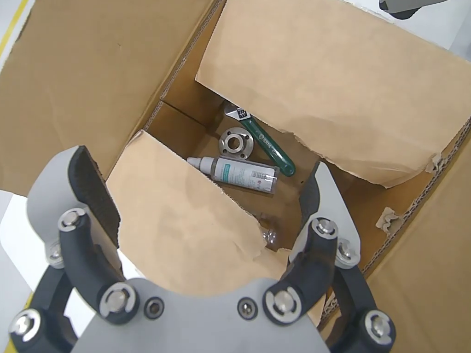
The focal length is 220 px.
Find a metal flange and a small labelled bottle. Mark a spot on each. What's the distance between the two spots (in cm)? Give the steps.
Metal flange: at (236, 142), depth ≈ 35.0 cm
Small labelled bottle: at (241, 174), depth ≈ 30.8 cm
Gap in the image plane ≈ 4.7 cm
Depth gap = 35.0 − 30.8 = 4.2 cm
Straight-line distance = √(gap in the image plane² + depth gap²) = √(4.7² + 4.2²) = 6.3 cm
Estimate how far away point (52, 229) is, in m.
0.078
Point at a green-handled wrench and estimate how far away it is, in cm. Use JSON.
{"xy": [268, 145], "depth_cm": 32.7}
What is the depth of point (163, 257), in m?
0.209
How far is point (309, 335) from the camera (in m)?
0.052
